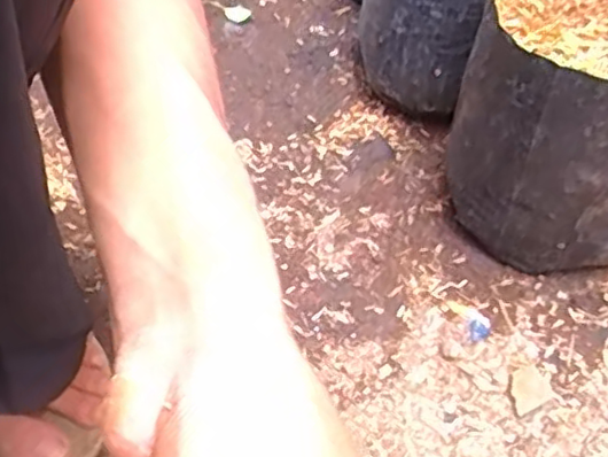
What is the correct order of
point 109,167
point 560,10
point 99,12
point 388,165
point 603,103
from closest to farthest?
1. point 109,167
2. point 99,12
3. point 603,103
4. point 560,10
5. point 388,165

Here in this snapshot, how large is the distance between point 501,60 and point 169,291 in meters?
0.27

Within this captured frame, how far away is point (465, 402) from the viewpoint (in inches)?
17.14

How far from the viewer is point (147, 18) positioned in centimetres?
25.6

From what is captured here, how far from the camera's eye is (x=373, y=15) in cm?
54.9

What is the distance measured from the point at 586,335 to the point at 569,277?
0.04 meters

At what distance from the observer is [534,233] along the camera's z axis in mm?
457

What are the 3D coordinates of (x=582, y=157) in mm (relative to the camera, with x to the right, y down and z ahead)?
(150, -38, 396)

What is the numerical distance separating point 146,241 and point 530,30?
275 mm

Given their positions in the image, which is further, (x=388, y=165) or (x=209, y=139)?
(x=388, y=165)

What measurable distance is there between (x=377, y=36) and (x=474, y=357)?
25.0 centimetres

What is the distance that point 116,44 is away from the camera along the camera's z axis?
0.25 metres

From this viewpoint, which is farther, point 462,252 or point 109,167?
point 462,252

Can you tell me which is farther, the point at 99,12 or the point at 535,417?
the point at 535,417

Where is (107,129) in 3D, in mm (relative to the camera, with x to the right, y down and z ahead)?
(-63, -32, 231)

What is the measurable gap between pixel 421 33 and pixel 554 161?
0.518ft

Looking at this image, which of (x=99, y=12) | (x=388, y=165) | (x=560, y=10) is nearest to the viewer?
(x=99, y=12)

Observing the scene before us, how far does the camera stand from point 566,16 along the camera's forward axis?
401 millimetres

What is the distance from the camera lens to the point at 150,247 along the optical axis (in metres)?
0.20

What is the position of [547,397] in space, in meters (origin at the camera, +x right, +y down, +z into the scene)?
(0.146, 0.101, 0.436)

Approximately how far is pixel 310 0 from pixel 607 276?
14.66 inches

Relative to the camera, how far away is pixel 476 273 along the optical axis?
1.600 ft

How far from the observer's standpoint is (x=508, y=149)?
0.42 metres
